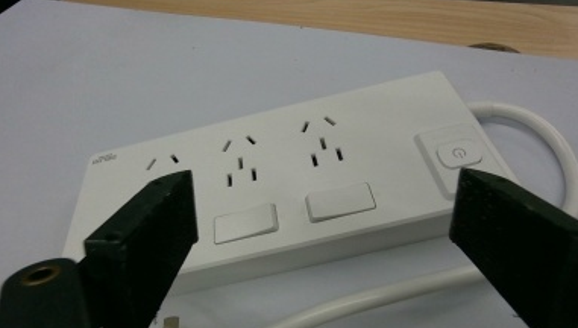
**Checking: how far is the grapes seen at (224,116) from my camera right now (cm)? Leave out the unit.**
not in frame

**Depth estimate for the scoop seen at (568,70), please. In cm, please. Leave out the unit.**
not in this picture

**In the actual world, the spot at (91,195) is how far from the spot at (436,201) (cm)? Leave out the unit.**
17.4

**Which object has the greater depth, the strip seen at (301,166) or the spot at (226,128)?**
spot at (226,128)

